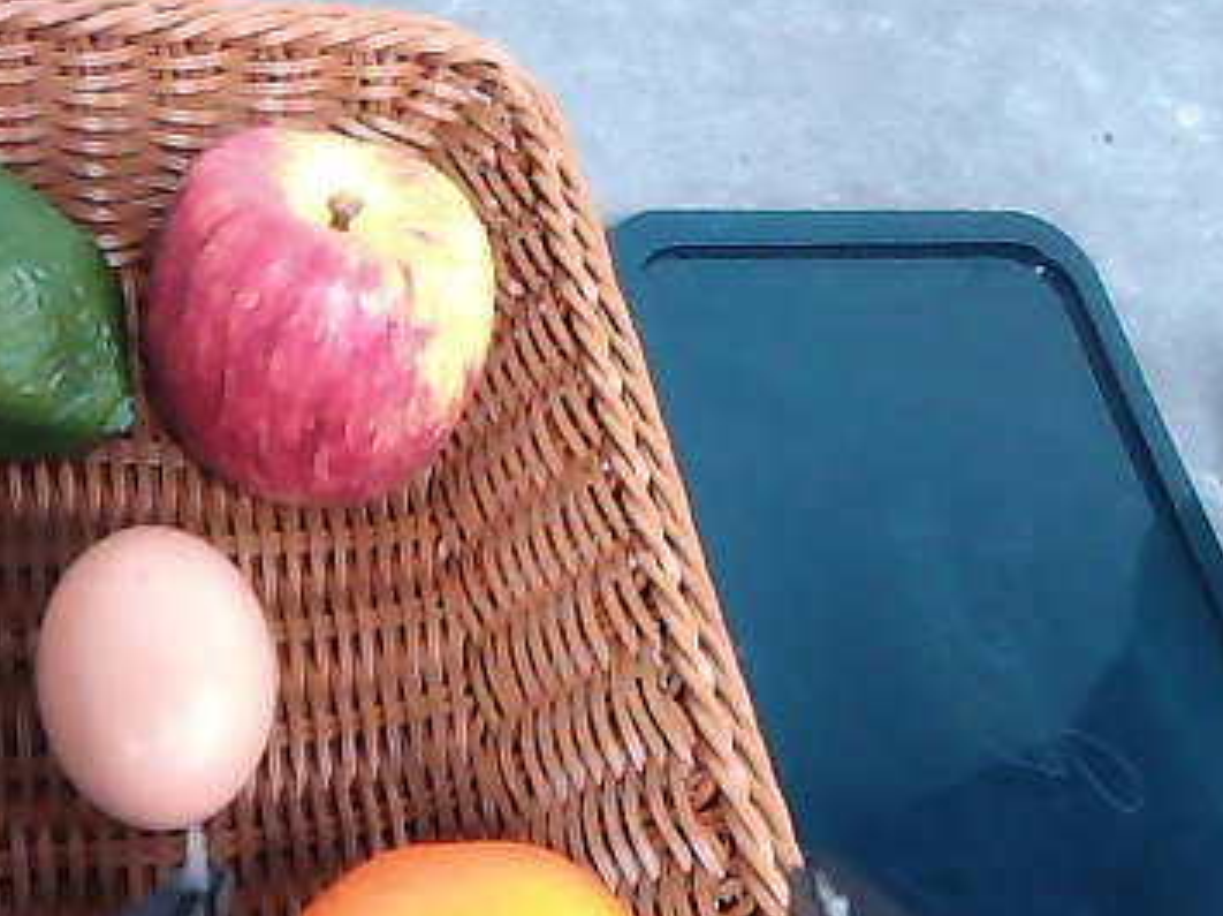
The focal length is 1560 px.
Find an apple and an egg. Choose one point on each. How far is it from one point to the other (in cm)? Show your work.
Apple: pixel (323, 274), depth ~ 29.5 cm
Egg: pixel (153, 655), depth ~ 28.4 cm
Offset across the image ~ 7.6 cm
Depth offset = 29.5 - 28.4 = 1.1 cm
Distance = sqrt(offset across the image**2 + depth offset**2) = sqrt(7.6**2 + 1.1**2) = 7.7 cm
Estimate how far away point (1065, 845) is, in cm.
38.2
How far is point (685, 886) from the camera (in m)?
0.30
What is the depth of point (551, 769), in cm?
32.4
